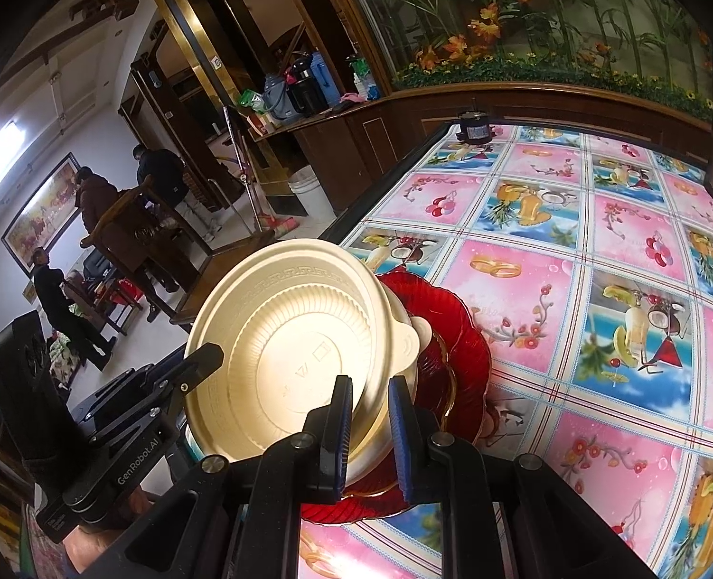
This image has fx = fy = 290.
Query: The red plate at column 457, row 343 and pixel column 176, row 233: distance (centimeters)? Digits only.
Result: 335.8
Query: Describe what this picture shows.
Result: A black gripper holds cream-colored plastic bowls above red dishes on a table with a colorful patterned cover, while several people are in the room behind.
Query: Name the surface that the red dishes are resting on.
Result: They rest on a table covered with a pink and blue patterned tablecloth.
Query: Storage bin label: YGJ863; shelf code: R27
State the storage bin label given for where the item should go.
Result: YGJ863
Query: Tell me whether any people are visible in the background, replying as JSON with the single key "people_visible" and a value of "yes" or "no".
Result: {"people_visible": "yes"}
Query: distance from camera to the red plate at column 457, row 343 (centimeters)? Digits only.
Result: 19.3
